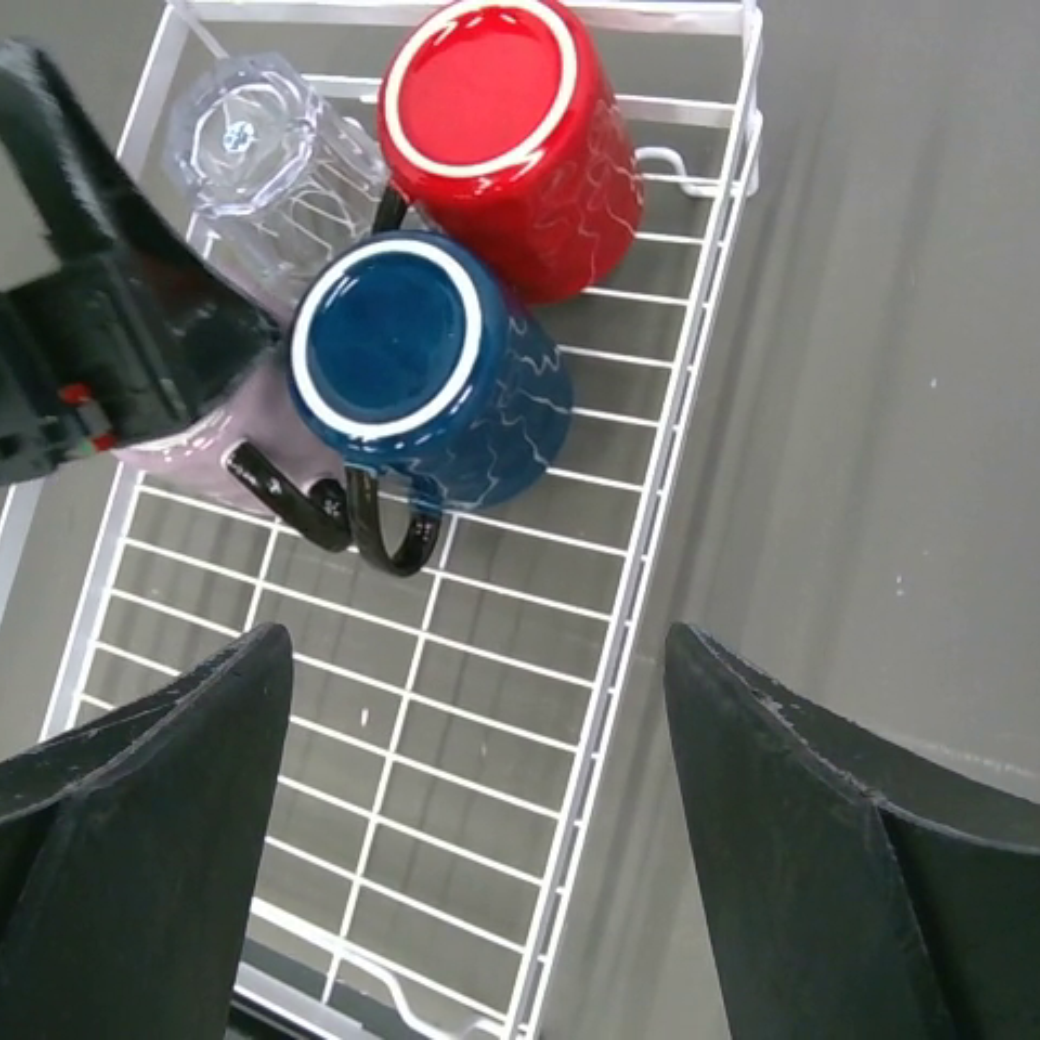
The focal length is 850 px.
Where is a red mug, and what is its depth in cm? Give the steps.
Position in the image: (501, 124)
Opposite edges: (399, 190), (617, 110)
Size in the image = √((617 − 399)² + (190 − 110)²) = 232 px
Actual size ≈ 8.3 cm
Depth = focal length × actual size ÷ size in the image = 850 × 8.3 ÷ 232 = 30.4 cm
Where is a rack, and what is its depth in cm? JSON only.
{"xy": [458, 687], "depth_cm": 39.3}
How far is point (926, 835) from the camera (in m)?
0.06
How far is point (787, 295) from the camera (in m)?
0.38
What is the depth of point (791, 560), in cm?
35.8
